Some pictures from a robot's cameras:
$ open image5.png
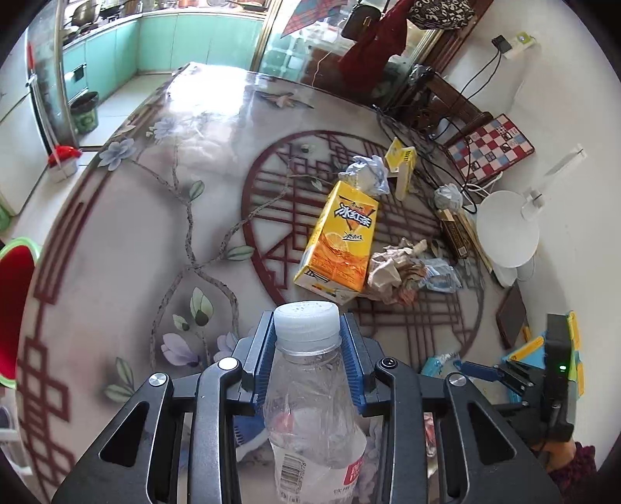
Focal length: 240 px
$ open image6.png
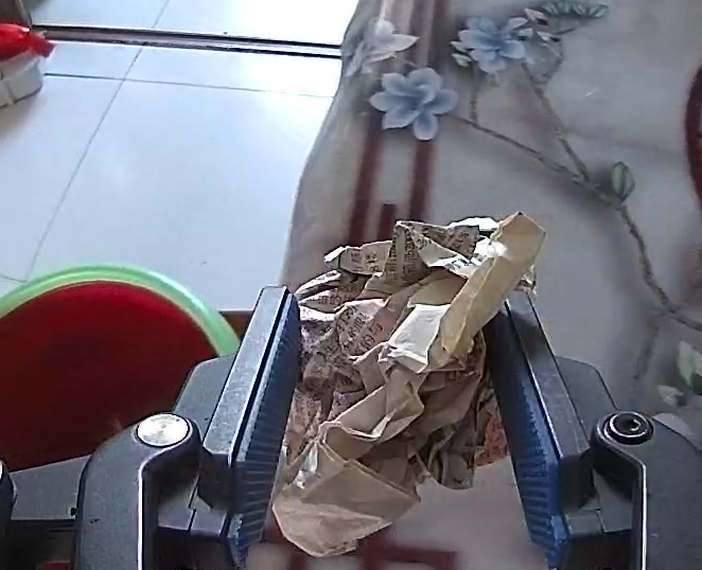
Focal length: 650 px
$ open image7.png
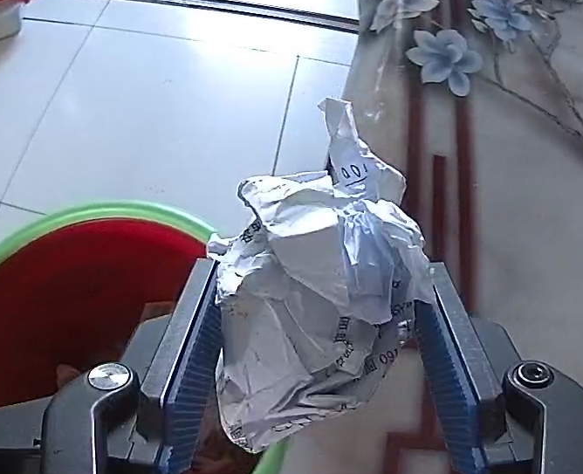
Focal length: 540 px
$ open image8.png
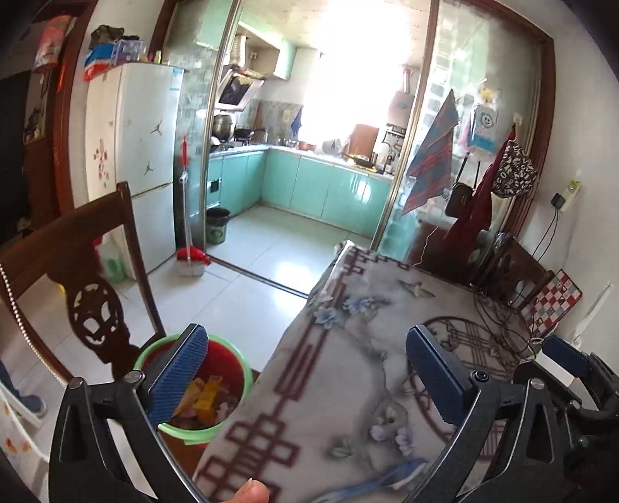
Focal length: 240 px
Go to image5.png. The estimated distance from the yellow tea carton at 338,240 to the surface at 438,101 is 0.92 metres.
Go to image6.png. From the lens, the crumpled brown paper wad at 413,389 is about 0.10 metres away.
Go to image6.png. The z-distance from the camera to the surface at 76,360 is 0.51 metres.
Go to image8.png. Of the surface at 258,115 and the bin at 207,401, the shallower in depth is the bin at 207,401.
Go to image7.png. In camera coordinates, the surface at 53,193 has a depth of 1.12 metres.
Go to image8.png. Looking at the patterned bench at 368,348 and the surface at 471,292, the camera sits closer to the patterned bench at 368,348.
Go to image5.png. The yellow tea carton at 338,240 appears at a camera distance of 0.23 metres.
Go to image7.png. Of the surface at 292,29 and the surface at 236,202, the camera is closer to the surface at 236,202.
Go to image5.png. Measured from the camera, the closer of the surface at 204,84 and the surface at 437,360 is the surface at 437,360.
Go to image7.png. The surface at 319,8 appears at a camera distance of 1.47 metres.
